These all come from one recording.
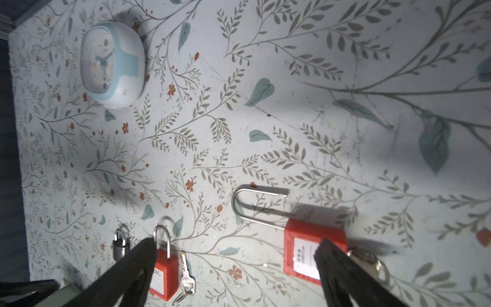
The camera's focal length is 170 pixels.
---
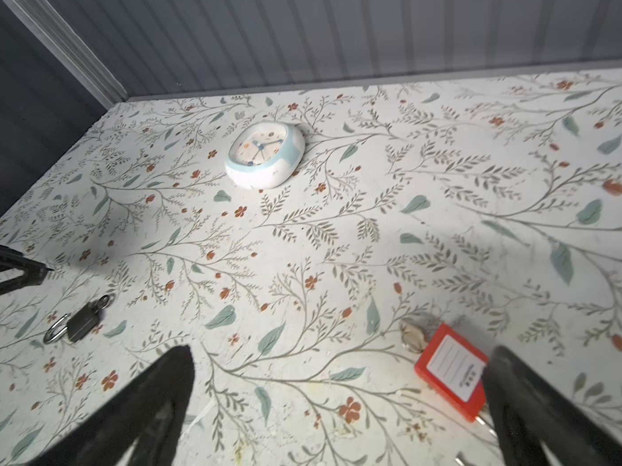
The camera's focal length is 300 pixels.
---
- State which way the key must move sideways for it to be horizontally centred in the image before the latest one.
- left
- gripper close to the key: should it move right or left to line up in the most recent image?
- left
